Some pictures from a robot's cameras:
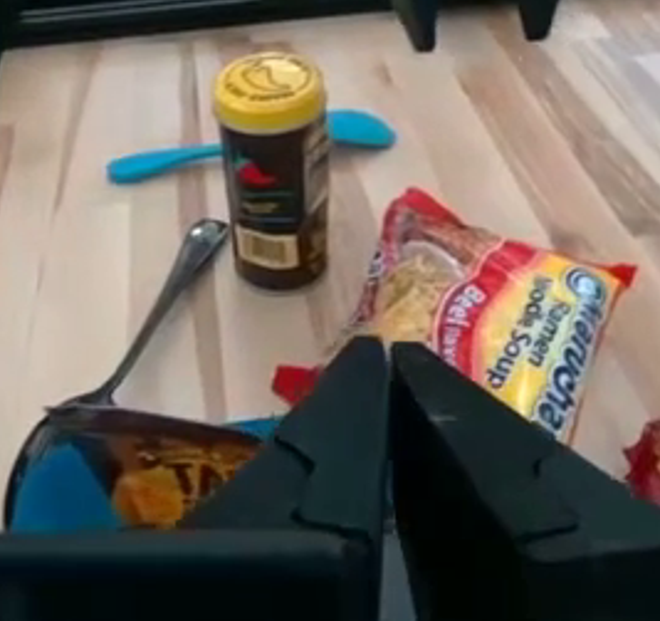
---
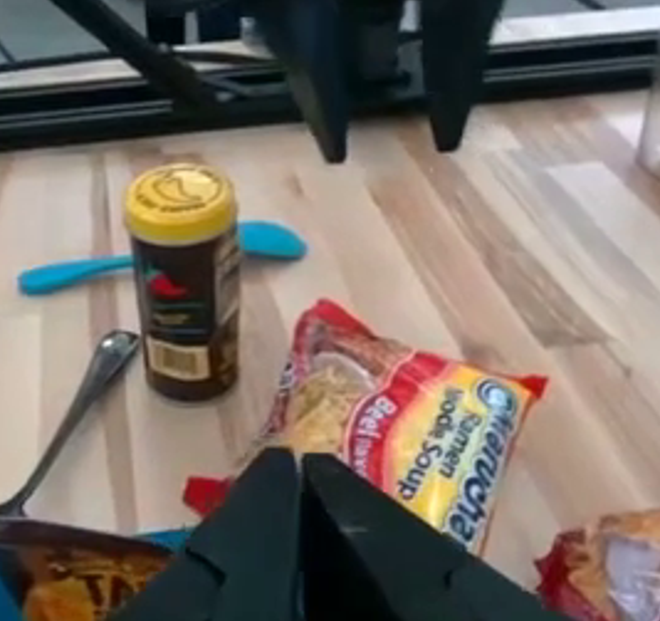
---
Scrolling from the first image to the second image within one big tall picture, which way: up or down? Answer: up
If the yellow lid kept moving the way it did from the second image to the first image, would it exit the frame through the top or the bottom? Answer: the top
